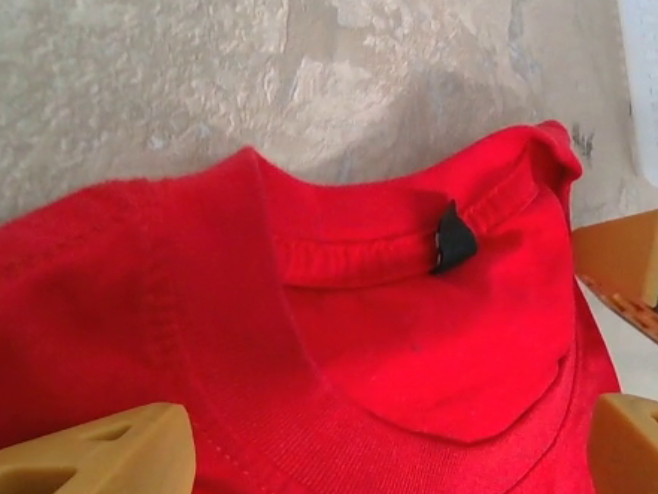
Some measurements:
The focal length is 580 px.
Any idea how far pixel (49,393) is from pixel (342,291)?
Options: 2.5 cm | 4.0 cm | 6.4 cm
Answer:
6.4 cm
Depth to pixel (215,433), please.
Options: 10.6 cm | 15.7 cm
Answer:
10.6 cm
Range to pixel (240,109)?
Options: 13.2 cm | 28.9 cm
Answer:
13.2 cm
